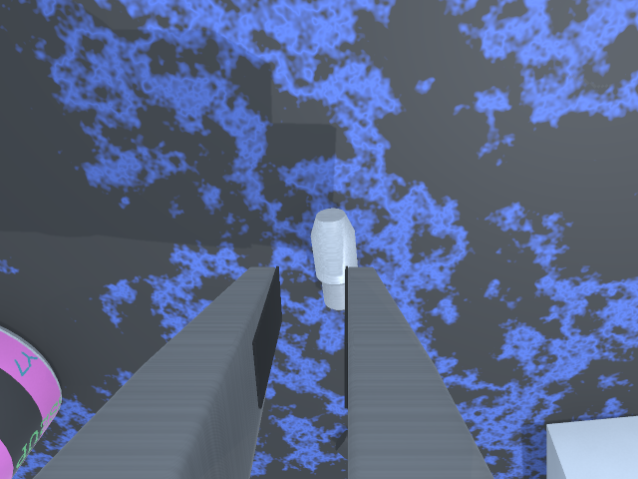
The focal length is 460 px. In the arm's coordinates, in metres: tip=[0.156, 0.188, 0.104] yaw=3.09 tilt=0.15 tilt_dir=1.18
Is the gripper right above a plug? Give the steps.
Plug: at (333, 253)
Where the gripper would land: (320, 254)
Gap right in the picture ~ 0.004 m
Gap up in the picture ~ 0.000 m
Picture right, in the arm's axes = (cos(yaw), sin(yaw)) = (cos(3.09), sin(3.09)) = (-0.999, 0.052)
Picture up, in the arm's axes = (-sin(yaw), cos(yaw)) = (-0.052, -0.999)
Move = gap right * picture right + gap up * picture up = 0.004 * (-0.999, 0.052) + 0.000 * (-0.052, -0.999) = (-0.004, 0.000) m
Goal = tip + move = (0.156, 0.188) + (-0.004, 0.000) = (0.152, 0.188) m
Length of the move = sqrt((-0.004)**2 + 0.000**2) = 0.004 m
Lined up (within 0.02 m)? 0.004 < 0.02, so yes
